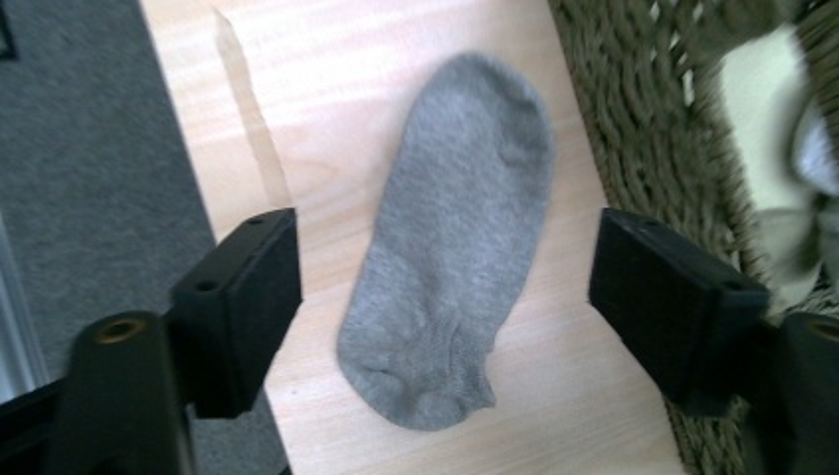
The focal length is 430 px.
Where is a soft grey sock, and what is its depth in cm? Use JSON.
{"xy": [467, 190], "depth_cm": 18.0}
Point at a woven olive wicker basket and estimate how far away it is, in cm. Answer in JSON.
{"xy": [648, 46], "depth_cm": 13.9}
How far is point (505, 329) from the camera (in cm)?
19.3
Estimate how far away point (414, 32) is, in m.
0.188
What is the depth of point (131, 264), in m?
0.796
